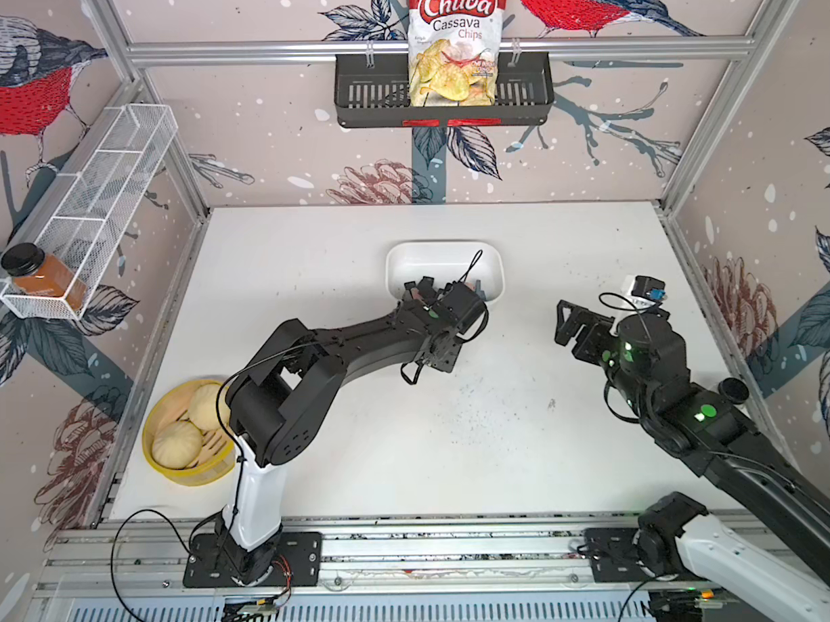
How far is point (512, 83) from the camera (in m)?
0.957
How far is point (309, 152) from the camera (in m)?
1.170
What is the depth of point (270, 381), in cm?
53.1
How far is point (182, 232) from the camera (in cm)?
122.7
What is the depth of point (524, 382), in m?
0.936
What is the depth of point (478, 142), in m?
1.171
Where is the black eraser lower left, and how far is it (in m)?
(427, 287), 1.035 m
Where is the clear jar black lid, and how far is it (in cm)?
(734, 389), 81.2 cm
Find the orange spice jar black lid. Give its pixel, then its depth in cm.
(32, 271), 60.4 cm
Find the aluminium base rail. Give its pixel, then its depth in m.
(124, 559), 0.764 m
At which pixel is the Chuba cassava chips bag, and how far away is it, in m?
(454, 9), 0.865 m
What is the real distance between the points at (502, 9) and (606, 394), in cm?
66.6
